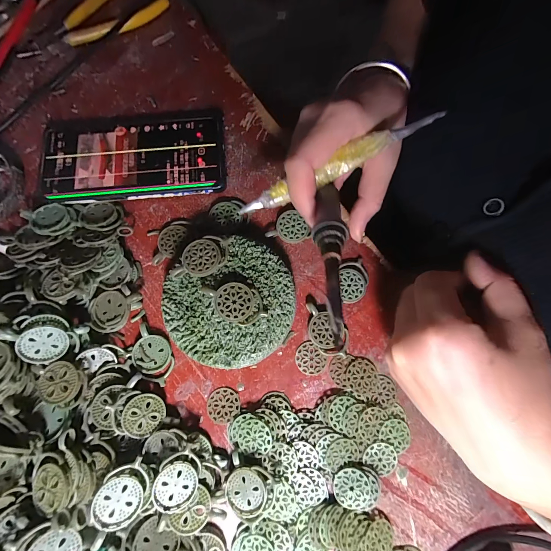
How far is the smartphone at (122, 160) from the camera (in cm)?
25.7
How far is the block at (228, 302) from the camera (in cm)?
22.1
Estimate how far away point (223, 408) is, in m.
0.217
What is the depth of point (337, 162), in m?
0.194
